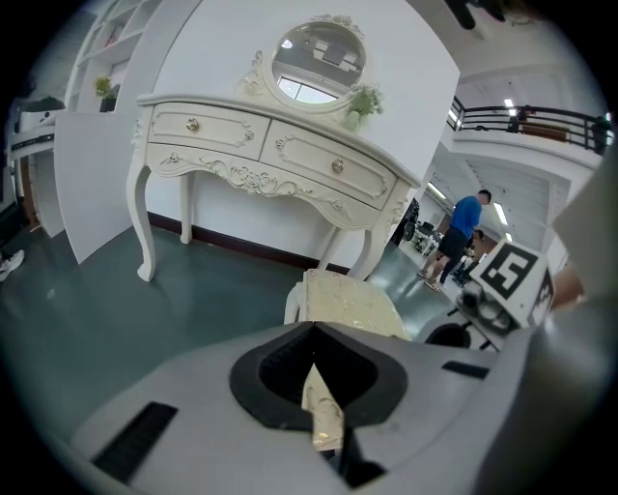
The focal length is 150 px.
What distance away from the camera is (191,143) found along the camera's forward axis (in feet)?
0.930

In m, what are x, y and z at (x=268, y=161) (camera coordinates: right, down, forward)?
(-0.112, -0.233, 0.355)

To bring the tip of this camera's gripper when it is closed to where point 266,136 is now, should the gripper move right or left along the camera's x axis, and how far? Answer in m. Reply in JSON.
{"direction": "left", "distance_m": 0.124}

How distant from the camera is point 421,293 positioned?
1.529 metres

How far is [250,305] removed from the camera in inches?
26.63

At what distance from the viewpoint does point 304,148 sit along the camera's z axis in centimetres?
34.3

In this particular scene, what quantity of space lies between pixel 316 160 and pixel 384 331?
43.9cm

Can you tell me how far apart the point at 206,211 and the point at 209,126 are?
662mm

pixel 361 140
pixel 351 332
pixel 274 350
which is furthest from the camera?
pixel 361 140

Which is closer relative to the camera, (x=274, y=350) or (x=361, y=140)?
(x=274, y=350)

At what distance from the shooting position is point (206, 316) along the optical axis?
525 mm

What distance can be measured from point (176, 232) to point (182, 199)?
0.341 meters

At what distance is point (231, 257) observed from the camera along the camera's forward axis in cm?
88.7

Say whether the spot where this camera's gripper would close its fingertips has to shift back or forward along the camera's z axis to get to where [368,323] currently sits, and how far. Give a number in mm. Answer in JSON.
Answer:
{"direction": "forward", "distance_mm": 147}

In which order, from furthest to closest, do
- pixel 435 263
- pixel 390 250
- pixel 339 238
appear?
pixel 390 250
pixel 435 263
pixel 339 238

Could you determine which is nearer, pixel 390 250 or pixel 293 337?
pixel 293 337

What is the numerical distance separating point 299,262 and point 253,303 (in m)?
0.448

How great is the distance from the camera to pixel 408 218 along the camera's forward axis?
325.3 centimetres

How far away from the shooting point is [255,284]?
0.794 metres

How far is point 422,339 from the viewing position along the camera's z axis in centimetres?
86.1

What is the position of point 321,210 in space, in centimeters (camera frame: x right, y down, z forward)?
(3.3, -11.0, 41.9)

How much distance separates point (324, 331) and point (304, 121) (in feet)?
1.405

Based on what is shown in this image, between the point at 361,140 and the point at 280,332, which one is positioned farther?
the point at 361,140

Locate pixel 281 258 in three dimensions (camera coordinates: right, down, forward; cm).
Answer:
(-20.1, 7.9, 101.3)

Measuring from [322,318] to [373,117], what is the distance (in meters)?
0.982

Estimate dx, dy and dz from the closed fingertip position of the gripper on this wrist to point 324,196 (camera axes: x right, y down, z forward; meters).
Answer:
(0.034, -0.198, 0.288)

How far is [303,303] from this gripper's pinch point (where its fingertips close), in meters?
0.197
